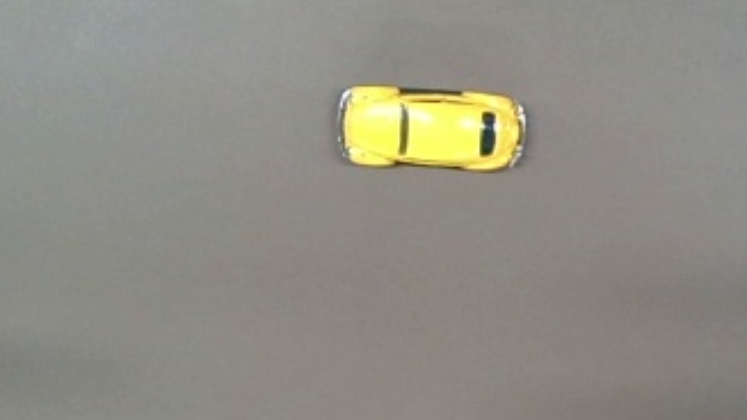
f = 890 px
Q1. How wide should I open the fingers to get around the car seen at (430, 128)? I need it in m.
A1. 0.043 m

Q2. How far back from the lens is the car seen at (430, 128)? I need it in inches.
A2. 20.0 in

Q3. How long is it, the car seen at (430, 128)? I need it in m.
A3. 0.110 m

